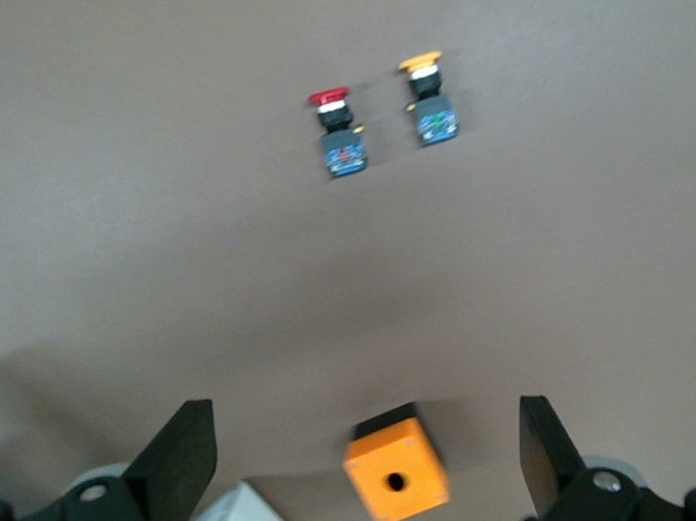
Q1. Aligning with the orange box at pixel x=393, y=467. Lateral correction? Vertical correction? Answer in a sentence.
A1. Aiming the tool tip at the orange box without moving forward requires 0.2 inches to the right and 8.5 inches down.

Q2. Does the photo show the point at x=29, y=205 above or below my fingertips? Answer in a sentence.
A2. The point at x=29, y=205 appears above the fingertips in the photo.

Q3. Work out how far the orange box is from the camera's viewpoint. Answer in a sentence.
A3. Seen from the camera, the orange box lies at a depth of 19.6 inches.

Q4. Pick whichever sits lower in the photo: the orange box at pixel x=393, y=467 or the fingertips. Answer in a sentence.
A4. In the photo, the orange box at pixel x=393, y=467 appears lower than the fingertips.

